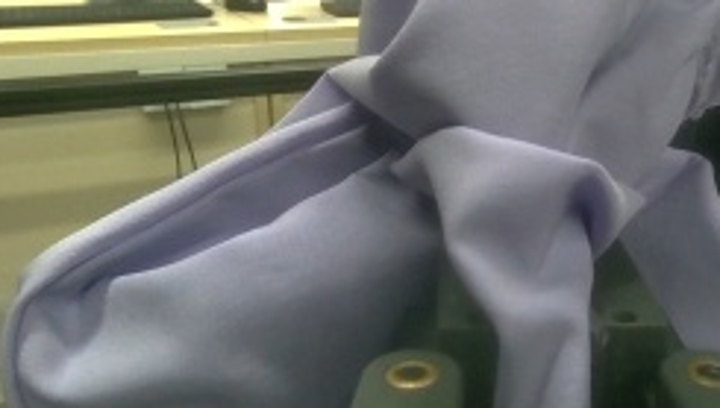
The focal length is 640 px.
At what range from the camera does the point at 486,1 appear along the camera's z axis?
93 millimetres

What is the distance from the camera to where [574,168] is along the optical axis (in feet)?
0.275

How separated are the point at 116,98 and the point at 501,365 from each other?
3.286ft

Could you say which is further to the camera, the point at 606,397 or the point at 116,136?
the point at 116,136

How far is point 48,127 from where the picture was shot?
4.156ft

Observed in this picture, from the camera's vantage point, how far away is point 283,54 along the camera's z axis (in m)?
1.365

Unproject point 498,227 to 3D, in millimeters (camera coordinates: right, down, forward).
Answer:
(19, 3, 85)

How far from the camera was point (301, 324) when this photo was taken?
0.097 m

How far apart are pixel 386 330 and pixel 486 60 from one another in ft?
0.143

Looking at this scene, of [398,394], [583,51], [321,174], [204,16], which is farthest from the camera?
[204,16]

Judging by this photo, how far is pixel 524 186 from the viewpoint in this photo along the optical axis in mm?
84

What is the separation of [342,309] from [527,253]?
3.0 centimetres

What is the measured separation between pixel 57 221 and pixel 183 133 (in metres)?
0.288

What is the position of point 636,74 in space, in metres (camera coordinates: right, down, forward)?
(0.044, -0.021, 0.097)

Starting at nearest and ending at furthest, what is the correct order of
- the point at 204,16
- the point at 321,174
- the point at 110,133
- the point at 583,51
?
the point at 583,51
the point at 321,174
the point at 110,133
the point at 204,16

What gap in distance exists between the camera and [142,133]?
1333 millimetres

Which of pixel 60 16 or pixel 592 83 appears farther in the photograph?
pixel 60 16

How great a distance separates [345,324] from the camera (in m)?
0.097

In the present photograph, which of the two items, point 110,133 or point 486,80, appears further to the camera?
point 110,133

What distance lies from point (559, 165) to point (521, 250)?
0.013 m

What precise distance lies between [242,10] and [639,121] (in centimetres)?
156.8

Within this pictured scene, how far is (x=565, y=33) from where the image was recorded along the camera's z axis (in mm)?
92

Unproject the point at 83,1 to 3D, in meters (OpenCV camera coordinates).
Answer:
(-0.576, -0.429, 1.489)
